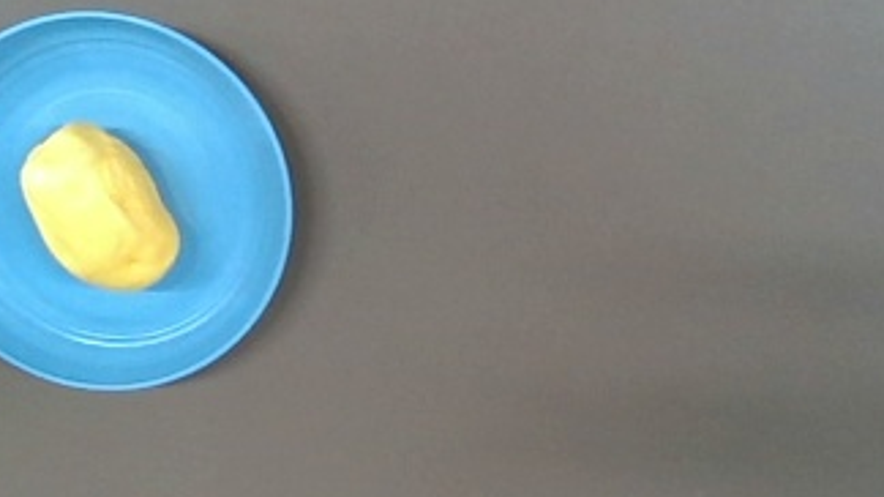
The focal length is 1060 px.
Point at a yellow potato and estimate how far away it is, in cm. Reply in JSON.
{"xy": [99, 208], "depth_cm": 51.6}
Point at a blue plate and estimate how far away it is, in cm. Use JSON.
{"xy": [124, 72], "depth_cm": 54.6}
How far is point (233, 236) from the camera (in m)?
0.558
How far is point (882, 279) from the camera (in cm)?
56.9
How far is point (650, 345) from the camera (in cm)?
57.8
